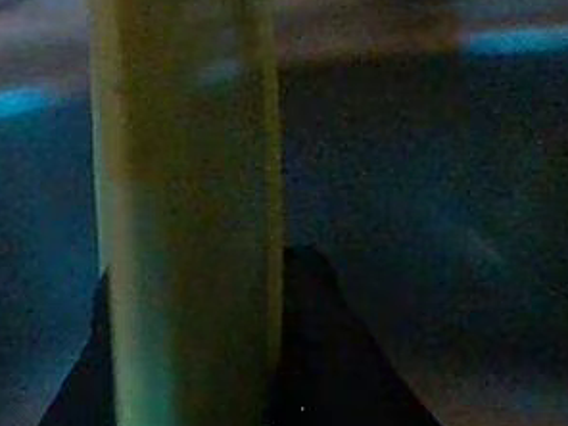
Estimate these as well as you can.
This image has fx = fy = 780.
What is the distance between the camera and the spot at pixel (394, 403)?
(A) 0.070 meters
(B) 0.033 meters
(A)
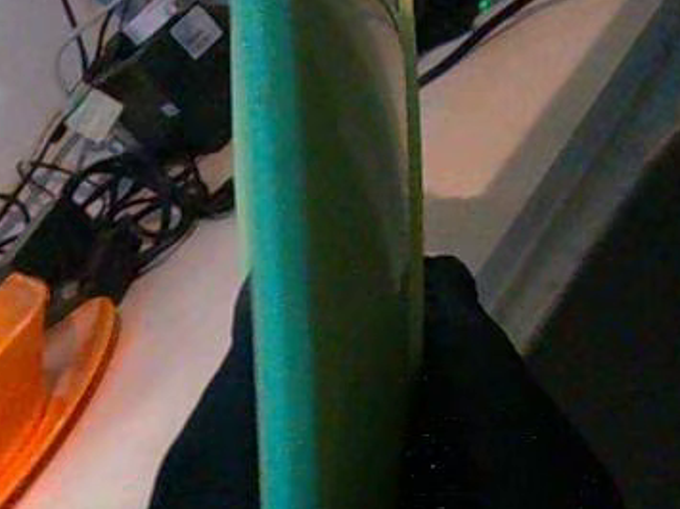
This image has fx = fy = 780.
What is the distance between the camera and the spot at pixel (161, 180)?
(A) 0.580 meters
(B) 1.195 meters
(A)
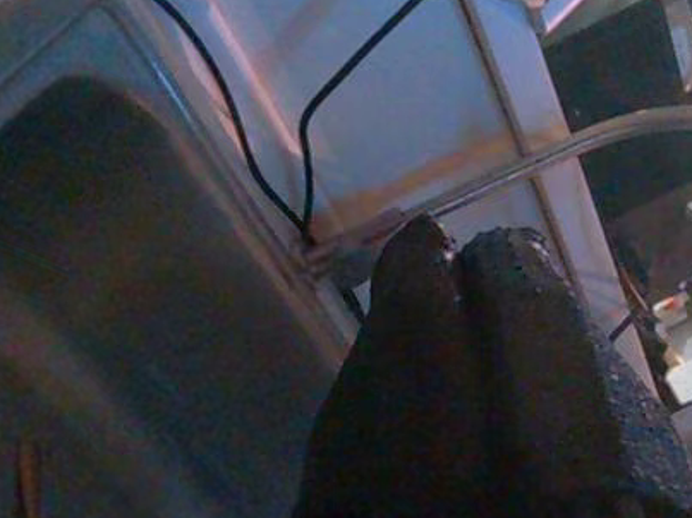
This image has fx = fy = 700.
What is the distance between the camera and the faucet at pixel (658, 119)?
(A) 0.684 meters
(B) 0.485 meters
(B)
